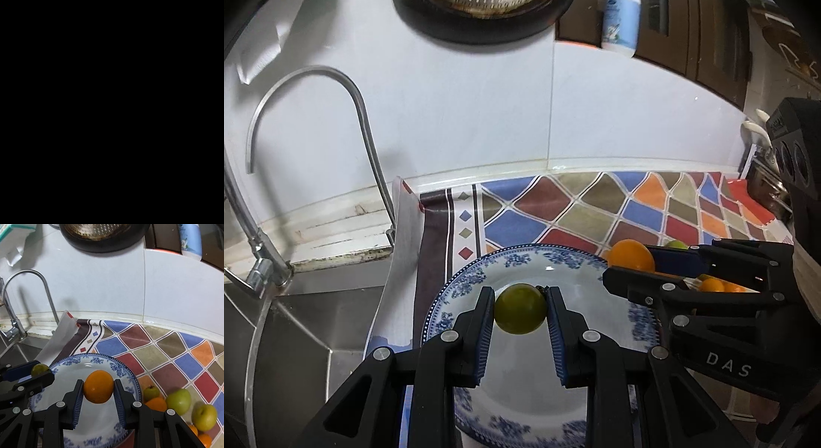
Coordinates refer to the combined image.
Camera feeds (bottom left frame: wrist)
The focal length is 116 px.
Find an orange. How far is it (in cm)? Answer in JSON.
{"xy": [98, 386], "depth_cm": 10.7}
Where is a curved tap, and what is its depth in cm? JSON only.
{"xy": [45, 283], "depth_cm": 22.6}
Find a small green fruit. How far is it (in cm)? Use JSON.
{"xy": [151, 392], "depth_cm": 17.6}
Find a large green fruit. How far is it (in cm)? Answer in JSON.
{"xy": [178, 401], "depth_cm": 13.5}
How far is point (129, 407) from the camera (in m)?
0.075
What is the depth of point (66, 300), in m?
0.357
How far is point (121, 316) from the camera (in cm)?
32.6
